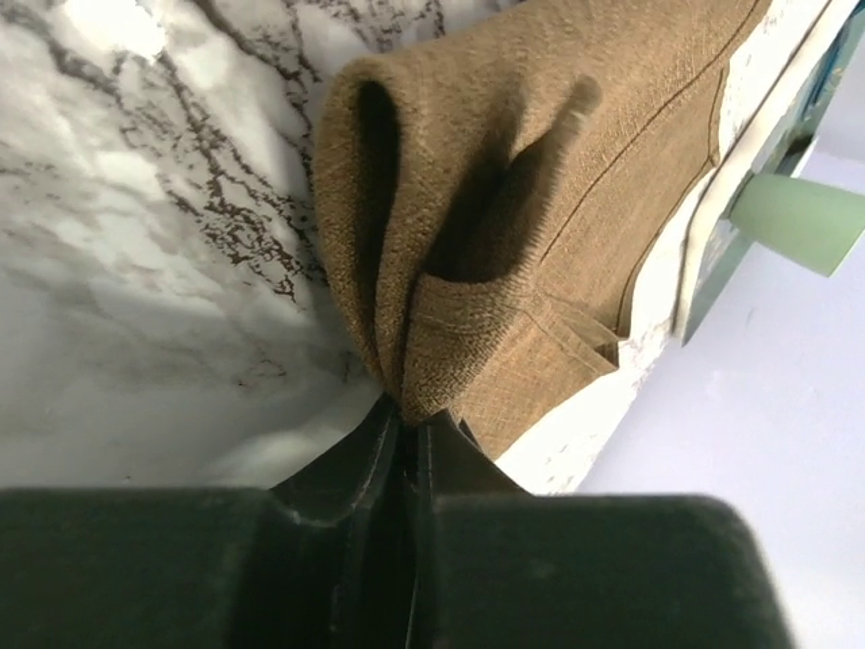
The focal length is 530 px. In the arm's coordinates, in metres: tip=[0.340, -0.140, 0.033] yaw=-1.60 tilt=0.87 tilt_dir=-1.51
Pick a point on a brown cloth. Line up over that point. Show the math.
Brown cloth: pixel (484, 250)
Going straight down, the gripper lands at: (365, 364)
Error right in the picture: about 0.021 m
Error up in the picture: about 0.043 m
Picture right, in the arm's axes = (cos(yaw), sin(yaw)) = (cos(-1.60), sin(-1.60)) = (-0.029, -1.000)
Picture up, in the arm's axes = (-sin(yaw), cos(yaw)) = (1.000, -0.029)
Move = error right * picture right + error up * picture up = 0.021 * (-0.029, -1.000) + 0.043 * (1.000, -0.029) = (0.042, -0.022) m
New position = tip + move = (0.340, -0.140) + (0.042, -0.022) = (0.382, -0.162) m
Length of the move = sqrt(0.042^2 + (-0.022)^2) = 0.047 m
Lined up already (within 0.02 m)? 0.047 >= 0.02, so no
